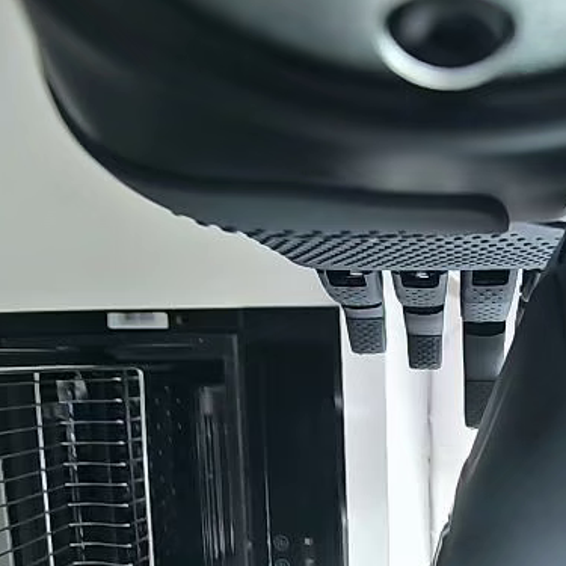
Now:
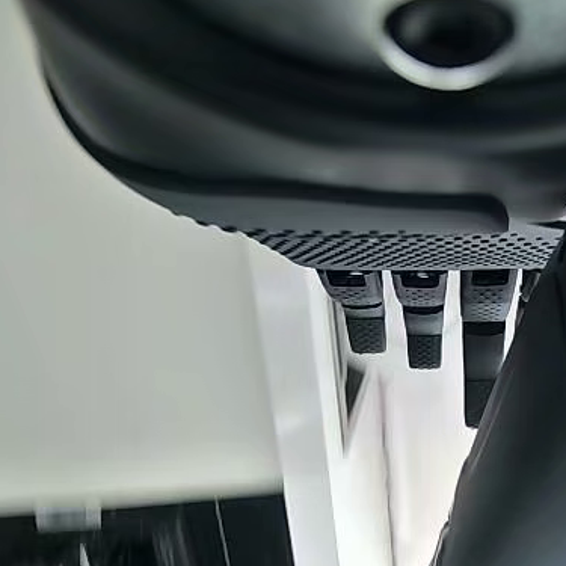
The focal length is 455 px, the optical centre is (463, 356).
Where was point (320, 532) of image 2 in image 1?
[374, 360]
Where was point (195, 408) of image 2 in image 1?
hidden
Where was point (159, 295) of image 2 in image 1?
hidden
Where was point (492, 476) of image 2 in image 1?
on the gripper
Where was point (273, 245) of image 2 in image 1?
on the gripper
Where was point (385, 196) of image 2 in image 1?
on the gripper
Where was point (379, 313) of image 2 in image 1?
on the gripper
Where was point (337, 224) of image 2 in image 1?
on the gripper
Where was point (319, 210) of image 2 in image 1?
on the gripper
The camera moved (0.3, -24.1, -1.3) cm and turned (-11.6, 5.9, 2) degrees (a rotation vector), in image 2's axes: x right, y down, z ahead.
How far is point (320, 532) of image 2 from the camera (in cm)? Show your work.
Match in image 1: (374, 360)
Lens distortion: small
With the camera's turn undone = (374, 360) rotated by (11.6, -5.9, -2) degrees = (320, 270)
Parallax in y = 270 − 532 = -262 px
Pixels from centre = 270 − 356 = -86 px
Depth = (focal length × move down − pixels from centre × move ahead) ÷ parallax = (455 × (-24.1) − (-86) × (-1.3)) ÷ (-262) = (-10965.5 − 111.8) ÷ (-262) = -11077.3 ÷ (-262) = 42.3 cm
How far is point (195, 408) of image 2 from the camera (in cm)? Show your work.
Match in image 1: hidden, so can't triangulate
Depth ≈ 41.8 cm
